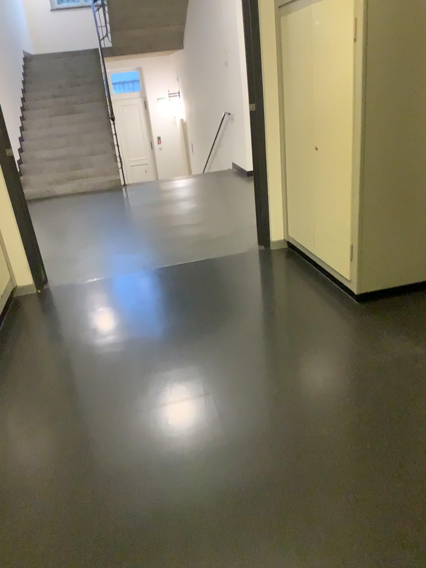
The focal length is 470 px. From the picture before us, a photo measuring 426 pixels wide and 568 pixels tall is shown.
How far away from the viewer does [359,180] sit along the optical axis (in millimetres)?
2701

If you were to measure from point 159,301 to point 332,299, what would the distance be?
4.04 feet

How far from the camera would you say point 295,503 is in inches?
67.6

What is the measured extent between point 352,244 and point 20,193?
256 cm

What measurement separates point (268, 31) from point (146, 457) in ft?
10.3

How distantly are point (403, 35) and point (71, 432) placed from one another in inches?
103

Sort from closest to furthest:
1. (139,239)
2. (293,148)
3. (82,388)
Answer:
(82,388), (293,148), (139,239)

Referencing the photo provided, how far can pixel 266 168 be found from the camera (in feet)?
12.9

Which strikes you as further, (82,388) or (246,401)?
(82,388)

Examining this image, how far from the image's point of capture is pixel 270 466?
6.22 ft

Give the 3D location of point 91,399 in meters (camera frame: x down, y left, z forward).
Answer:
(0.63, 0.63, 2.44)

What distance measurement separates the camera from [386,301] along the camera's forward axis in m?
3.06

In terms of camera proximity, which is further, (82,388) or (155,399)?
(82,388)

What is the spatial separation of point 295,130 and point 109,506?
109 inches

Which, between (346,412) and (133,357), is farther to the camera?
(133,357)

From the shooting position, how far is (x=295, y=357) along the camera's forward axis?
260cm

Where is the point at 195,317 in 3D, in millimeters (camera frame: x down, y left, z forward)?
(266, 113, 3166)

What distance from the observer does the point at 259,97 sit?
3756mm

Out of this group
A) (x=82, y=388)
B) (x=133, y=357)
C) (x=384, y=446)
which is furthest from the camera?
(x=133, y=357)

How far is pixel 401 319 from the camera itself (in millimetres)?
2840

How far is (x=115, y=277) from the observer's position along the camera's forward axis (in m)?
3.98

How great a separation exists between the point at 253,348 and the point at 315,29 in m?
1.95

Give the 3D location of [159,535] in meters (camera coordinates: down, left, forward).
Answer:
(0.91, 0.18, 1.66)
